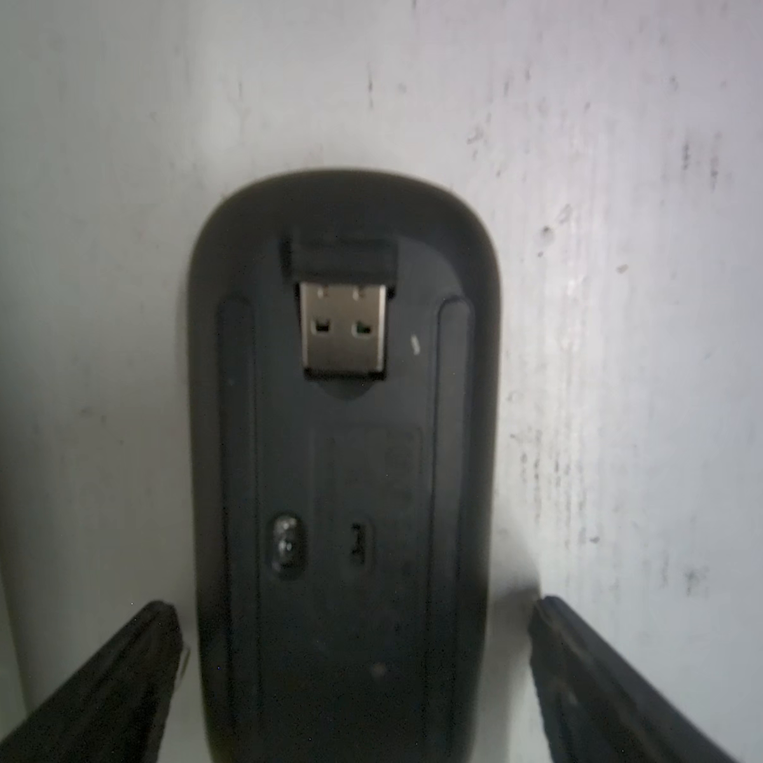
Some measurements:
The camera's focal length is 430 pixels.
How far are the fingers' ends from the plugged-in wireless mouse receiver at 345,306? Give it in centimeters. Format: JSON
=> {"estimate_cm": 6.8}
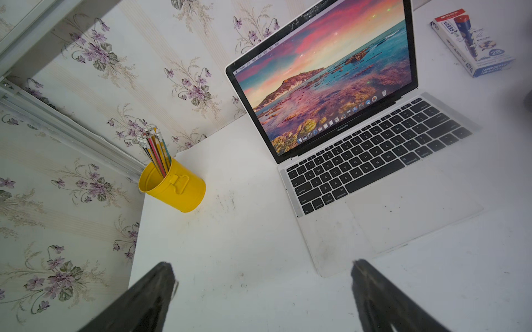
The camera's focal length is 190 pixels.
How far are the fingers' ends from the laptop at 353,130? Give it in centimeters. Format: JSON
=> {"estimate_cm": 33.9}
